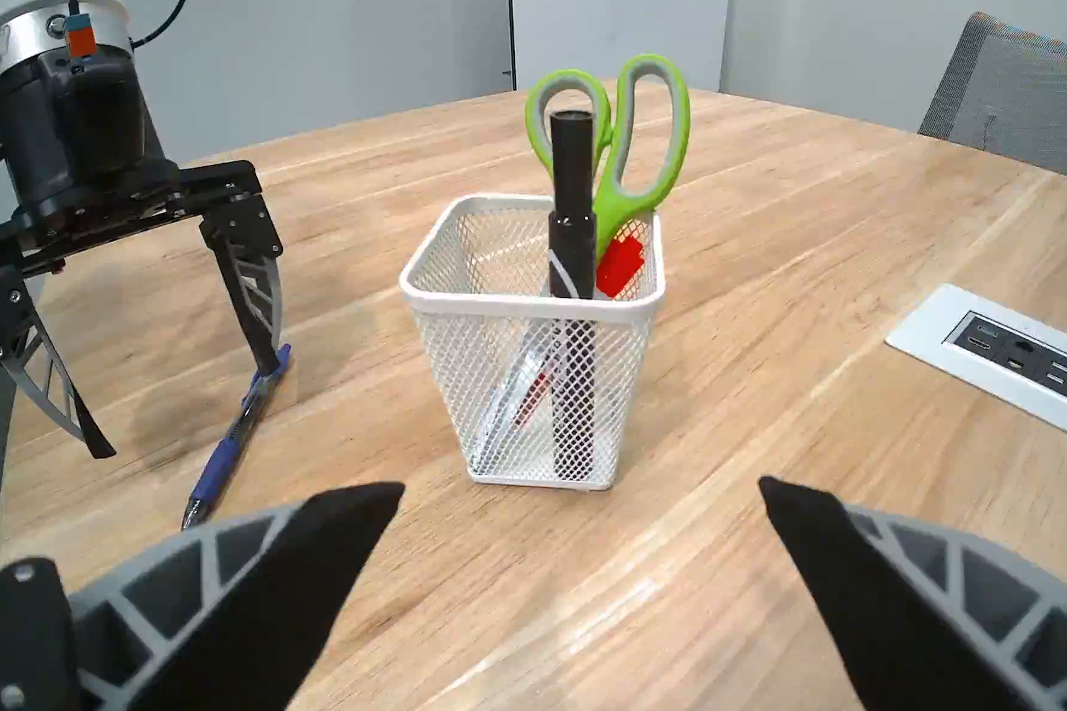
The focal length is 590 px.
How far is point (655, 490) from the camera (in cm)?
27.2
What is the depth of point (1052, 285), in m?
0.44
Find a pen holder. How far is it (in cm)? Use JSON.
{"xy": [535, 372], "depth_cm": 22.2}
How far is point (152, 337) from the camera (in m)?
0.37
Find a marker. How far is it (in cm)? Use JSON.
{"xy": [224, 460], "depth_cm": 27.1}
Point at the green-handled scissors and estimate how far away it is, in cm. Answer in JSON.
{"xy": [615, 206], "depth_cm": 25.8}
